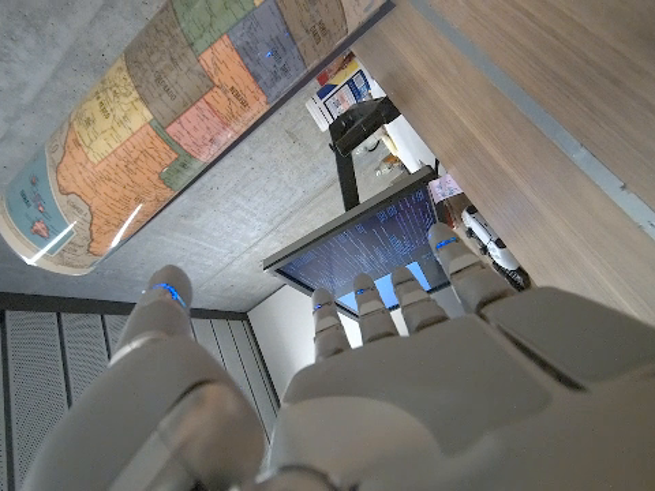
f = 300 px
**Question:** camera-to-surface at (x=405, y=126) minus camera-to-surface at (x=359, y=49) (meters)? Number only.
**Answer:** 0.310

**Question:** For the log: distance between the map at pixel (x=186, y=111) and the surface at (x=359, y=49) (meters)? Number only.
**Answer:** 0.427

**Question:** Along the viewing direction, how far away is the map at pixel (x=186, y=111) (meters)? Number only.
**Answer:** 0.265

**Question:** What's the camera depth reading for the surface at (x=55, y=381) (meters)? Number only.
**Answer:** 1.161

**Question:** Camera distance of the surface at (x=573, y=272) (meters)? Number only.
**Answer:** 0.314

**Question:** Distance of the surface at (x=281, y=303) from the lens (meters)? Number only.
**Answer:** 2.499

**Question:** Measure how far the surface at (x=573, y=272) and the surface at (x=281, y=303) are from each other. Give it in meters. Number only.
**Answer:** 2.315

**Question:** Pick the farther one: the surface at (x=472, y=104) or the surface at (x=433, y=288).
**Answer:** surface at (x=433, y=288)

